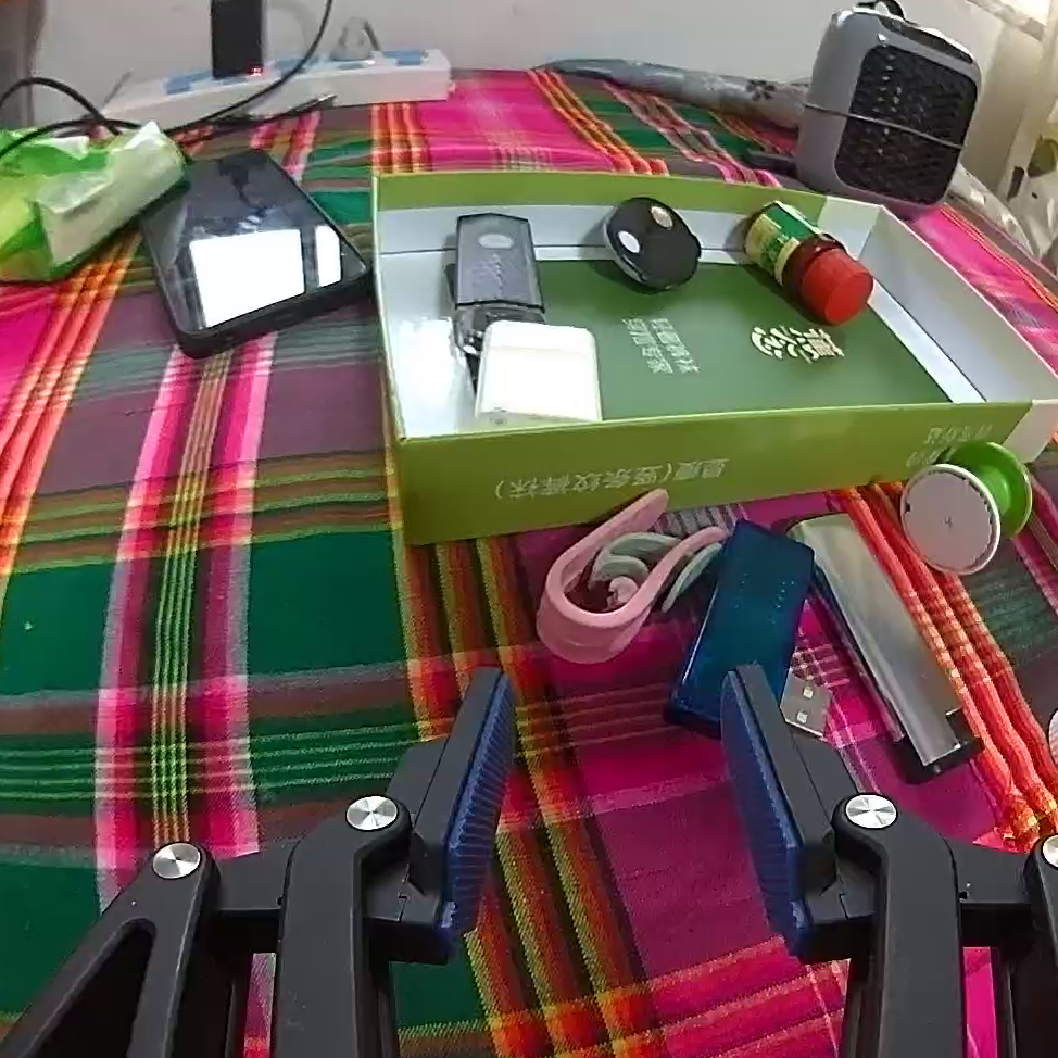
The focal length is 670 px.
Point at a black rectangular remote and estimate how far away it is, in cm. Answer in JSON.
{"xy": [493, 268], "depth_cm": 19.7}
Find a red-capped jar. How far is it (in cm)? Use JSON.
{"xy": [808, 261], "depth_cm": 24.6}
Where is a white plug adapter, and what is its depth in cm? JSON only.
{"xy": [537, 375], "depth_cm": 17.0}
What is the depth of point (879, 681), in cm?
14.7
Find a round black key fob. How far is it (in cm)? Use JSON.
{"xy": [651, 241], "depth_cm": 24.3}
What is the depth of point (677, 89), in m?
0.466
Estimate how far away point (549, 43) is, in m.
0.472
